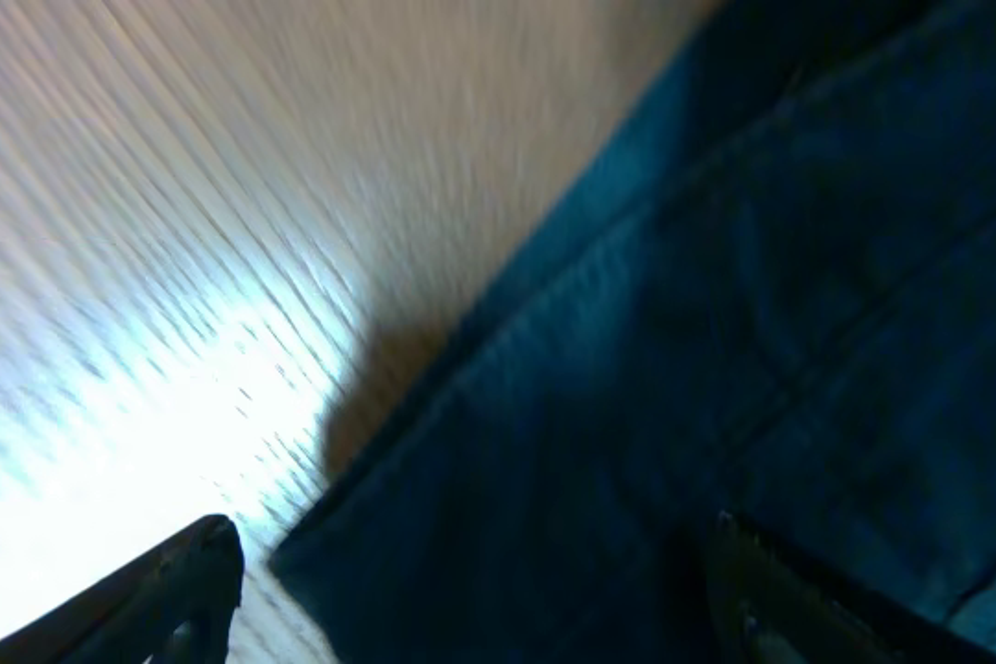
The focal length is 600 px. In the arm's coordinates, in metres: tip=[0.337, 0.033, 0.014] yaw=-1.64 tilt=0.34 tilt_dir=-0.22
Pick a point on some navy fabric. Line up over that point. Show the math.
Navy fabric: pixel (755, 343)
Going straight down, the gripper lands at: (463, 483)
Error right in the image: about 0.058 m
Error up in the image: about 0.028 m
Image right, in the arm's axes = (cos(yaw), sin(yaw)) = (cos(-1.64), sin(-1.64)) = (-0.069, -0.998)
Image up, in the arm's axes = (-sin(yaw), cos(yaw)) = (0.998, -0.069)
Move = error right * image right + error up * image up = 0.058 * (-0.069, -0.998) + 0.028 * (0.998, -0.069) = (0.024, -0.060) m
Goal = tip + move = (0.337, 0.033) + (0.024, -0.060) = (0.361, -0.027) m
Distance to move = sqrt(0.024^2 + (-0.060)^2) = 0.065 m
Already lined up (within 0.02 m)? 0.065 >= 0.02, so no
